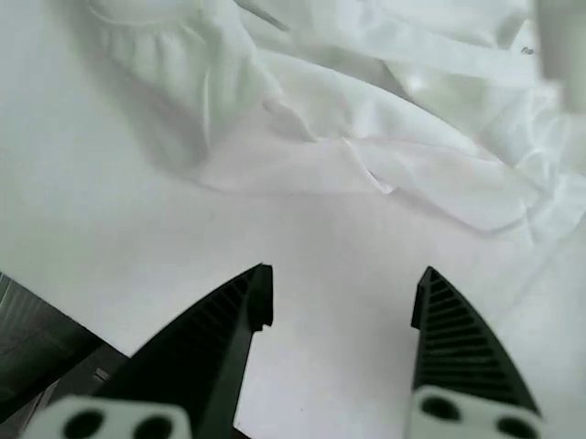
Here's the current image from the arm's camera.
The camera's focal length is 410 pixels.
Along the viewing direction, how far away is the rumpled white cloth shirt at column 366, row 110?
about 6.9 in
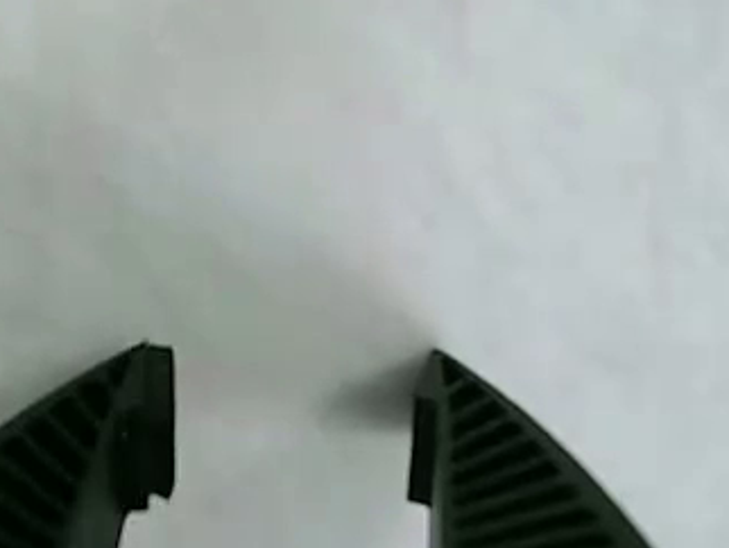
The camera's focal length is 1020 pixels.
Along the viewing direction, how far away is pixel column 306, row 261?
about 5.6 in
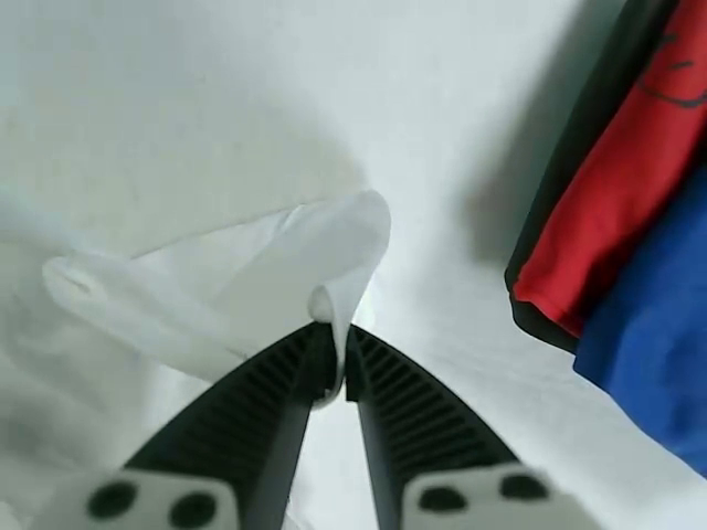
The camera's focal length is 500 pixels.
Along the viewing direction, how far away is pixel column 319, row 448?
about 9.7 in
